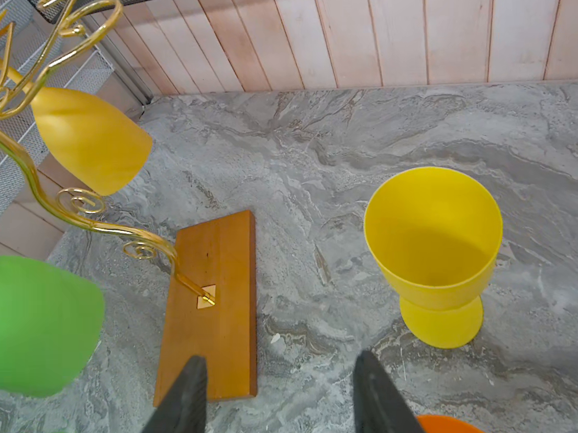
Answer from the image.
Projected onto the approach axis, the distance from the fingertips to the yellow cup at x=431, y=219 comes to 17.6 centimetres.
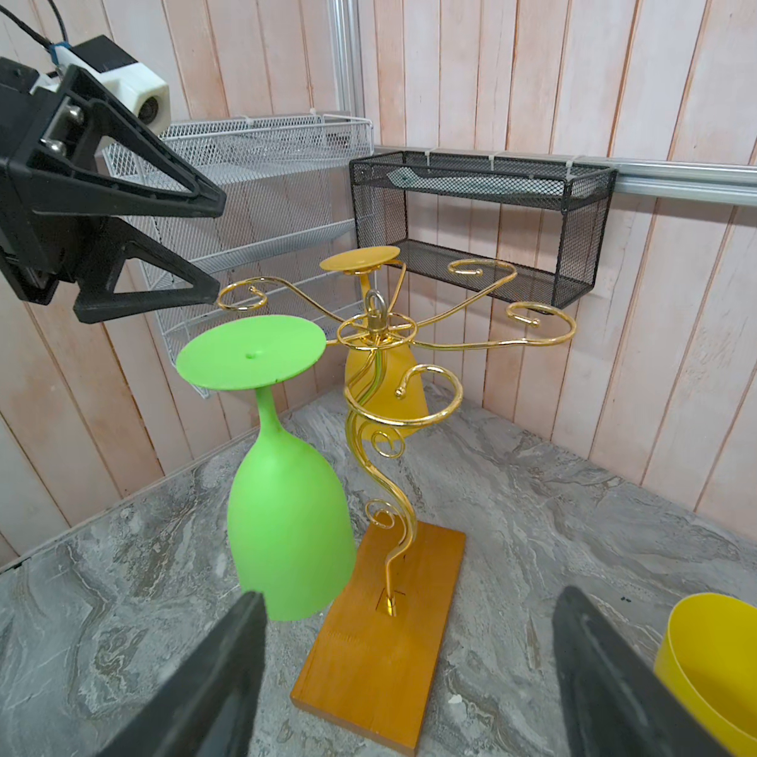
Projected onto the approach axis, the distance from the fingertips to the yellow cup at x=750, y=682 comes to 11.2 centimetres.
